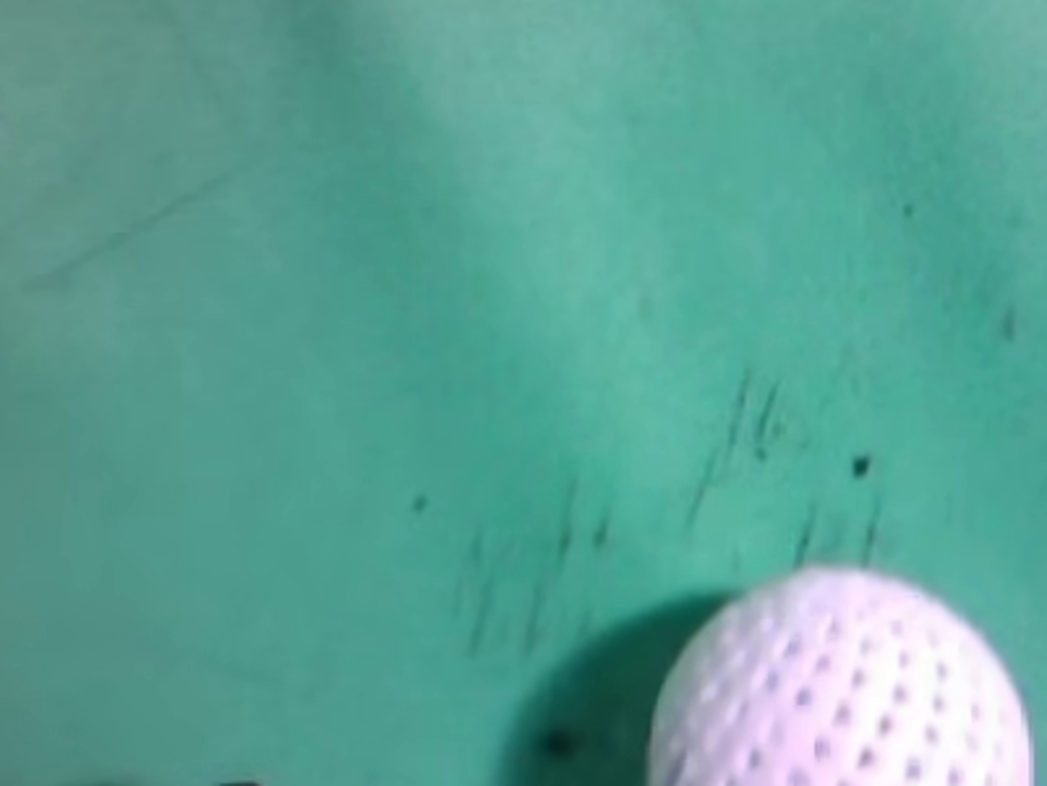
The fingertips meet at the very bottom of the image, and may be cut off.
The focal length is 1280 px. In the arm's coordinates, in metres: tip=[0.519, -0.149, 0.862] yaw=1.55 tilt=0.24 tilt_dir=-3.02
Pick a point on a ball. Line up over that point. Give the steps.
Ball: pixel (842, 761)
Spot straight below the gripper: (706, 712)
Error right in the picture ≈ 0.014 m
Error up in the picture ≈ -0.003 m
Picture right, in the arm's axes = (cos(yaw), sin(yaw)) = (cos(1.55), sin(1.55)) = (0.021, 1.000)
Picture up, in the arm's axes = (-sin(yaw), cos(yaw)) = (-1.000, 0.021)
Move = error right × picture right + error up × picture up = 0.014 × (0.021, 1.000) + (-0.003) × (-1.000, 0.021) = (0.003, 0.014) m
New position = tip + move = (0.519, -0.149) + (0.003, 0.014) = (0.522, -0.135) m
Distance to move = √(0.003² + 0.014²) = 0.014 m
Lined up already (within 0.02 m)? 0.014 < 0.02, so yes
